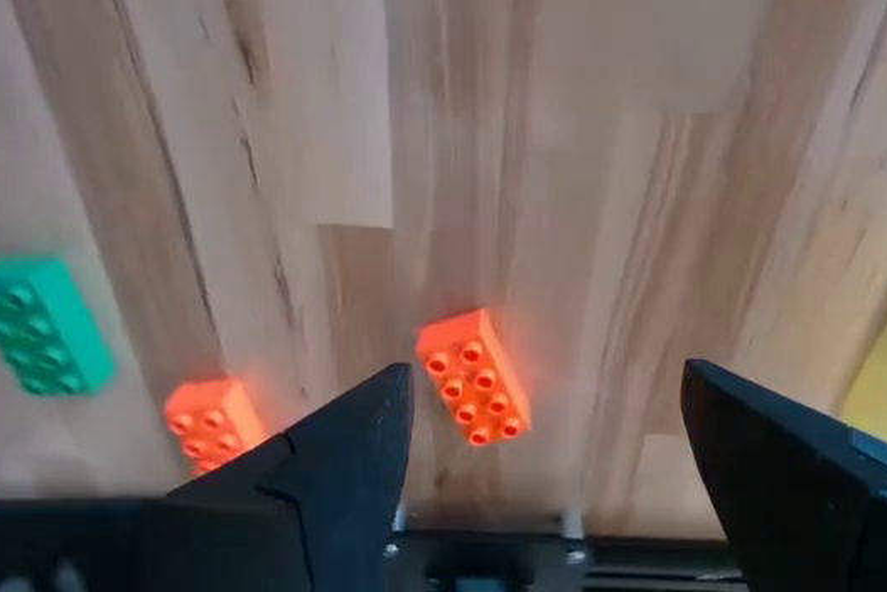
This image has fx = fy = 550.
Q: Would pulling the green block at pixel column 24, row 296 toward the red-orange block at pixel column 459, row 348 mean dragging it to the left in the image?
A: no
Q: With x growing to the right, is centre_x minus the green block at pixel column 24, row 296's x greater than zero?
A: yes
